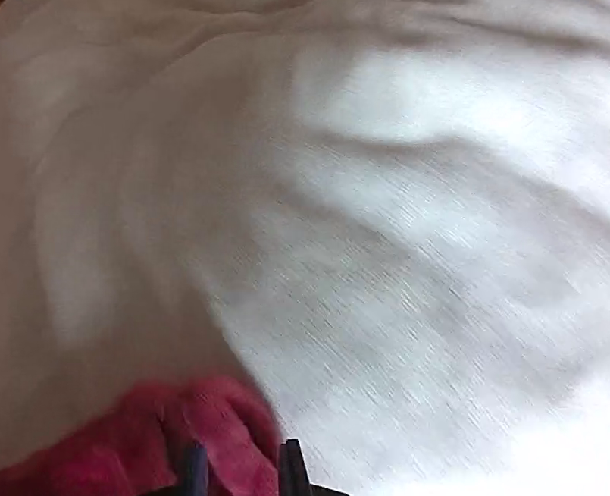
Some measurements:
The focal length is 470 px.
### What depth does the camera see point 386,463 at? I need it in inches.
6.2 inches.

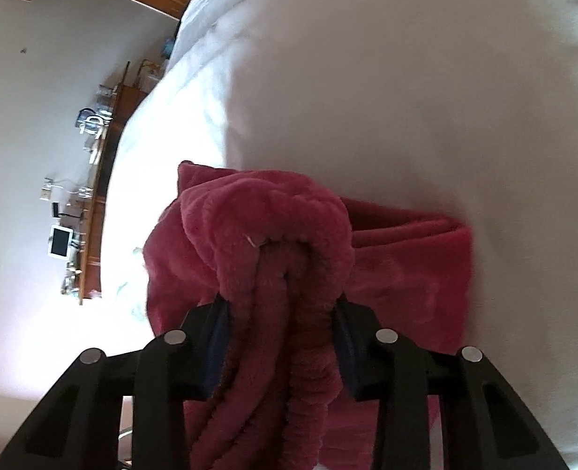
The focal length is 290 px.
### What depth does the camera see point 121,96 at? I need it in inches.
70.9 inches.

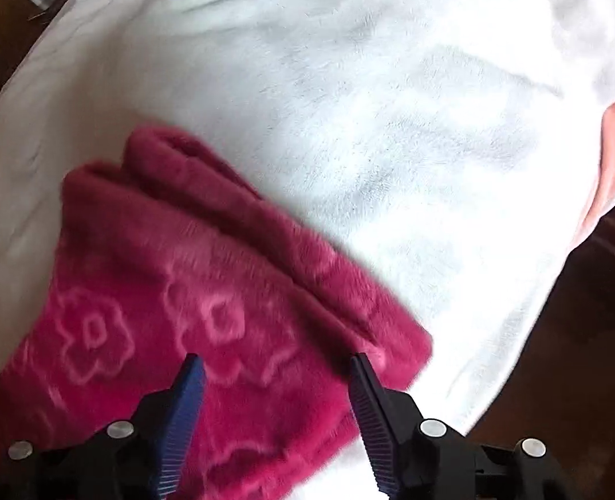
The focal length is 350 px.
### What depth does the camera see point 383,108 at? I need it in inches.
6.5 inches.

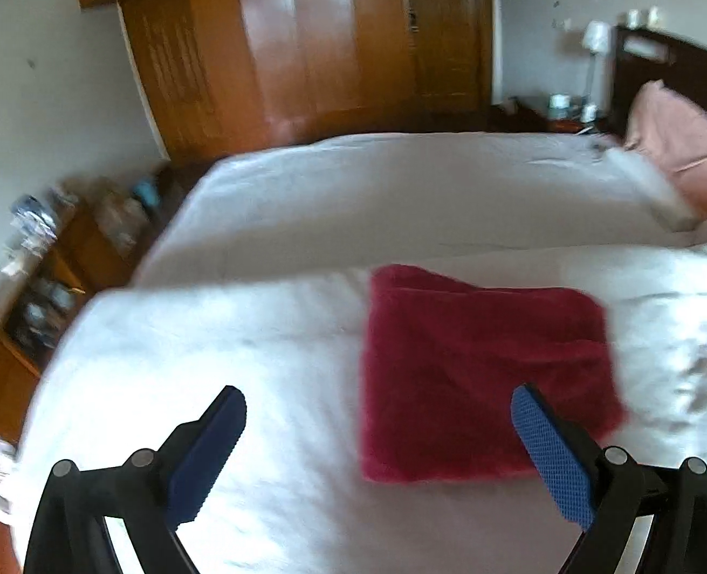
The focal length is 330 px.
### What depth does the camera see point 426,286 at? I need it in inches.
16.2 inches.

